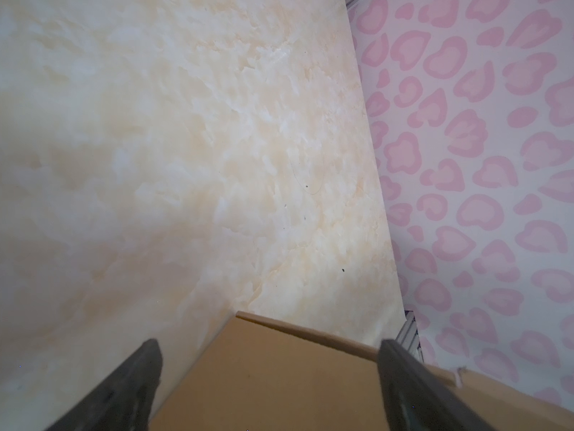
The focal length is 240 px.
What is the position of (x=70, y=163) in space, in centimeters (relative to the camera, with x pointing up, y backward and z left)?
(2.9, -13.5, 13.0)

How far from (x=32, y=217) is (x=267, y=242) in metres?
0.180

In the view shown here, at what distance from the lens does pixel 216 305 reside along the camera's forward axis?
0.198 meters

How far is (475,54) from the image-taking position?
49.7 centimetres

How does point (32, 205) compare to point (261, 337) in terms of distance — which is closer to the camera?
point (32, 205)

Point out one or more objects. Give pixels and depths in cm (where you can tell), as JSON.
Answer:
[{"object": "pink patterned wall", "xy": [492, 168], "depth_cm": 50.6}, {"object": "box", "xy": [269, 384]}]

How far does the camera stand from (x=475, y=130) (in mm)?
513

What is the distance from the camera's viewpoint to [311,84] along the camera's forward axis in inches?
15.10

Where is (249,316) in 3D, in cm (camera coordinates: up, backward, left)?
(-8.0, -20.4, 3.3)

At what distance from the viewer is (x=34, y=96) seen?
4.97 inches

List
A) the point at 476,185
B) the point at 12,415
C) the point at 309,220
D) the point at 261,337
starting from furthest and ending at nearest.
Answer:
the point at 476,185, the point at 309,220, the point at 261,337, the point at 12,415

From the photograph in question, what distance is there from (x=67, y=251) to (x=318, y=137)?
0.326 metres

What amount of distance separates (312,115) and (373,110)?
0.317 m

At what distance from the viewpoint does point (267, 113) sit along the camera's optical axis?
28.7cm

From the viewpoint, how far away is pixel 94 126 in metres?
0.148

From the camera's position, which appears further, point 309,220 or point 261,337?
point 309,220

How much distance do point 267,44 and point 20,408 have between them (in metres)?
0.370

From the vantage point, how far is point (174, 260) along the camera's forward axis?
176 mm
